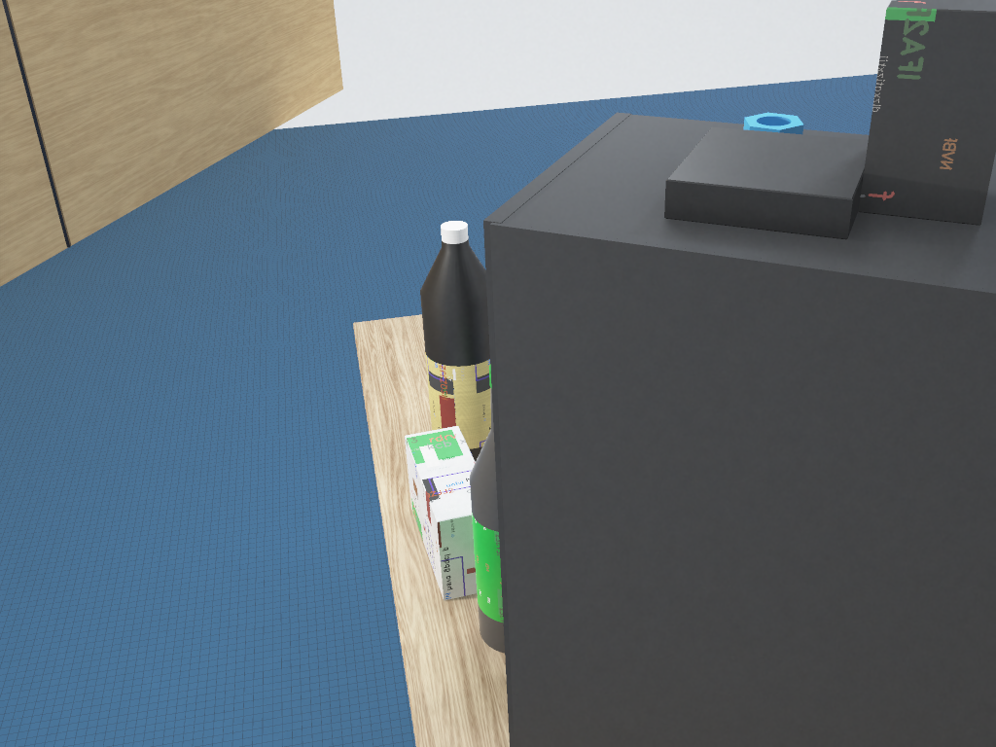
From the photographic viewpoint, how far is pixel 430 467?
1.121 metres

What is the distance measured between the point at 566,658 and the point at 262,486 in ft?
6.724

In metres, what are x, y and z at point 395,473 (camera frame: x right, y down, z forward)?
(-0.127, 0.124, 1.296)

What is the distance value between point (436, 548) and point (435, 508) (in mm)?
48

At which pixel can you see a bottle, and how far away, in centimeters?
(457, 338), 118.9 centimeters

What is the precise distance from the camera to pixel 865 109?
18.053 ft

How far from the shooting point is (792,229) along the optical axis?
2.062 ft

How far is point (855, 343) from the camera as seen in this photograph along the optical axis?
59.6 cm

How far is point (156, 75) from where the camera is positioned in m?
4.647

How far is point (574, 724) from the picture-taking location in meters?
0.854

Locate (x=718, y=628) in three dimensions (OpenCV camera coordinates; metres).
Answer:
(0.156, 0.181, 0.740)

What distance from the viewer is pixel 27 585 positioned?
8.033ft

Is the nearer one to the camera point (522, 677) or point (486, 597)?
point (522, 677)

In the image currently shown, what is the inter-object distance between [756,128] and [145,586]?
2.067m

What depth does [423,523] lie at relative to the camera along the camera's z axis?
114.5cm

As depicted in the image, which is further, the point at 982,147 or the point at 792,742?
the point at 792,742

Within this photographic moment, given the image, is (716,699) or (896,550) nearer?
(896,550)

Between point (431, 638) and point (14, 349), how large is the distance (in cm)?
292.4
